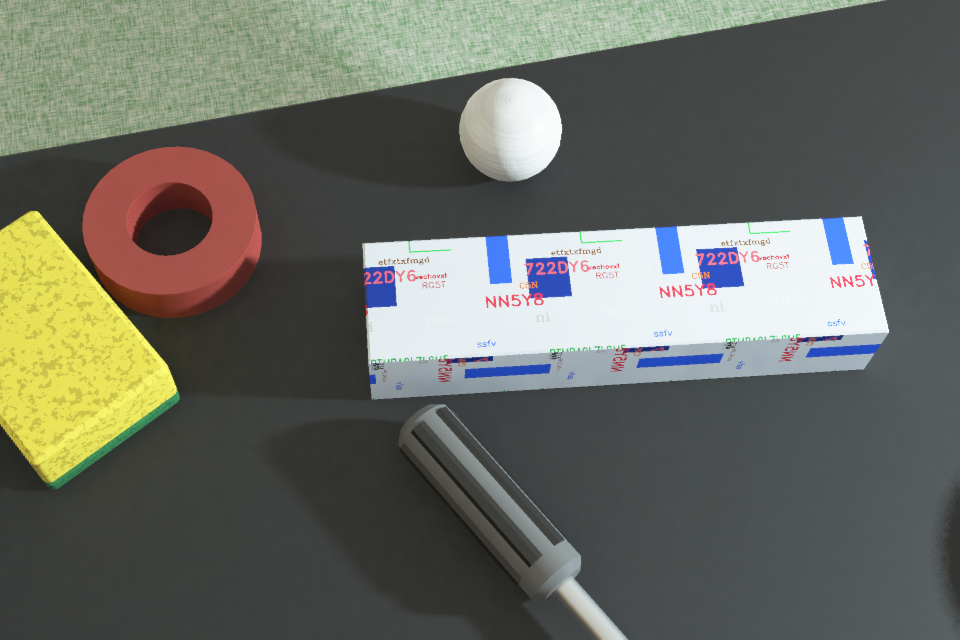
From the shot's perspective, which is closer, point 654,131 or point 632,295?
point 632,295

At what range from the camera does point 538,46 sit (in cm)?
172.6

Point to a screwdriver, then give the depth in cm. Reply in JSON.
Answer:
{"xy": [499, 514], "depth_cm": 45.9}

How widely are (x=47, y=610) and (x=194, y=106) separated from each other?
127.3 centimetres

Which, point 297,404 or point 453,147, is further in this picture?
point 453,147

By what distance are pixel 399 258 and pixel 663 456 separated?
0.391 feet

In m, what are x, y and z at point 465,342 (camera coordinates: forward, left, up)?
(0.477, 0.005, -0.008)

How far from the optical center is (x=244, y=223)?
1.677ft

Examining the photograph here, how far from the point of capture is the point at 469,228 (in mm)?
536

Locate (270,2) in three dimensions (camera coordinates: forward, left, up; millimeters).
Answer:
(1743, 267, 405)

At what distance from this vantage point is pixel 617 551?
18.85 inches

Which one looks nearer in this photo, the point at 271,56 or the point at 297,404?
the point at 297,404

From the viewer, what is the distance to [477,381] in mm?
494

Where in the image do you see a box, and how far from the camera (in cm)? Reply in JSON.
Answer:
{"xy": [620, 307], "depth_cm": 48.5}

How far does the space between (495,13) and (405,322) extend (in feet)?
4.36

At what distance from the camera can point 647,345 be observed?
0.48 meters

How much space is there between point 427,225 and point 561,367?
87 millimetres

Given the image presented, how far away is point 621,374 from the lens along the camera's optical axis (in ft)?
1.64

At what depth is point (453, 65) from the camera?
5.606 ft
